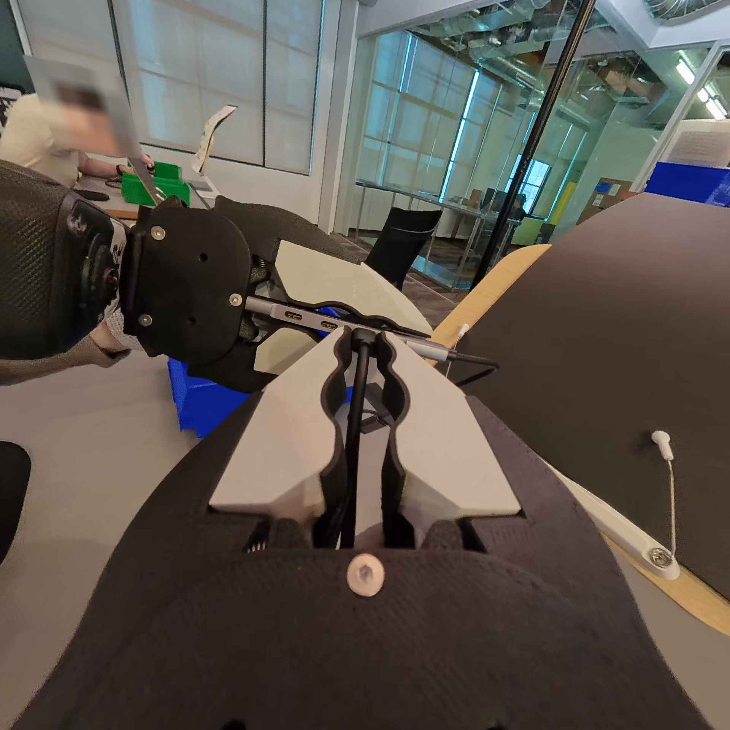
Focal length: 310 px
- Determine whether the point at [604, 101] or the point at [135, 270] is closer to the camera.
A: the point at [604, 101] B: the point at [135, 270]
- B
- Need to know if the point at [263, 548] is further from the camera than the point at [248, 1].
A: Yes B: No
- B
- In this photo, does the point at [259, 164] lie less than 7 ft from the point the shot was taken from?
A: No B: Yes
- A
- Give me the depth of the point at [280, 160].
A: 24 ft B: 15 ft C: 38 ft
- B
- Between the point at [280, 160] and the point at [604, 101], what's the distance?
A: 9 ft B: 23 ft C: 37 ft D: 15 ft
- D
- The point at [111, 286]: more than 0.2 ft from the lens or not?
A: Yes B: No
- A
